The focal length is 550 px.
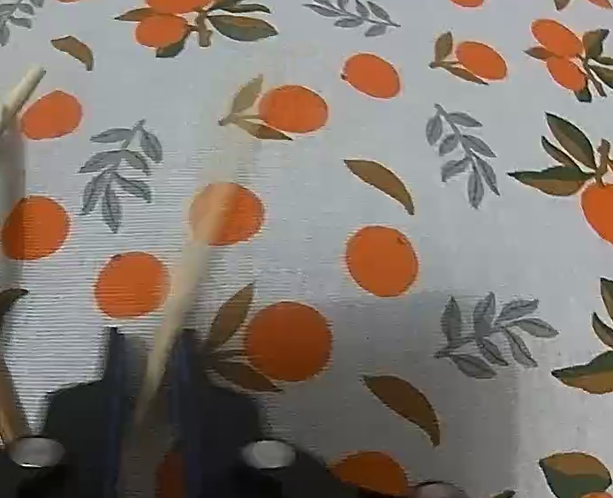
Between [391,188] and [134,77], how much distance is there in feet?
0.30

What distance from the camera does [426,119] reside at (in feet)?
0.58

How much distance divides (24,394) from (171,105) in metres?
0.10

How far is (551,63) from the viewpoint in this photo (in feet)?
0.67

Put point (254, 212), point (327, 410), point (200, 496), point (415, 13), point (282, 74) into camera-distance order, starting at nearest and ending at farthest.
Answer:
point (200, 496) < point (327, 410) < point (254, 212) < point (282, 74) < point (415, 13)

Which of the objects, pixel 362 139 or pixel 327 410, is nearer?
pixel 327 410

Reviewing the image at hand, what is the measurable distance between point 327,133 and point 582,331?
100 mm

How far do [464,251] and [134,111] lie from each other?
11.0 centimetres

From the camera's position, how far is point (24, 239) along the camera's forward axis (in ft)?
0.45

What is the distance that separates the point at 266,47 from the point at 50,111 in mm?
78

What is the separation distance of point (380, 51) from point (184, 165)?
8.7 cm

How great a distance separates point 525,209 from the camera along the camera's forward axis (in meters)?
0.17

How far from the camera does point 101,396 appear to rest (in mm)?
89

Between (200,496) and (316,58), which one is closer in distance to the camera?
(200,496)

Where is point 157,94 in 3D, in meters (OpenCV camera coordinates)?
(-0.047, -0.050, 0.167)

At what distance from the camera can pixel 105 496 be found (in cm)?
6.8

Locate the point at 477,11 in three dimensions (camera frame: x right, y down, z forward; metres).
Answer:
(0.079, -0.097, 0.211)

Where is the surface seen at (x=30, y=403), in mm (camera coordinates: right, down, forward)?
(-65, 39, 117)

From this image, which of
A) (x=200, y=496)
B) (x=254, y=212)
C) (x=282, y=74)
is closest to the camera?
(x=200, y=496)

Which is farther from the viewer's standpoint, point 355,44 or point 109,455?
point 355,44

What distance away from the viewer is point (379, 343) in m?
0.14

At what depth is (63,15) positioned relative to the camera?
181mm

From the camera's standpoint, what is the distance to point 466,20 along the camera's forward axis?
0.21 metres
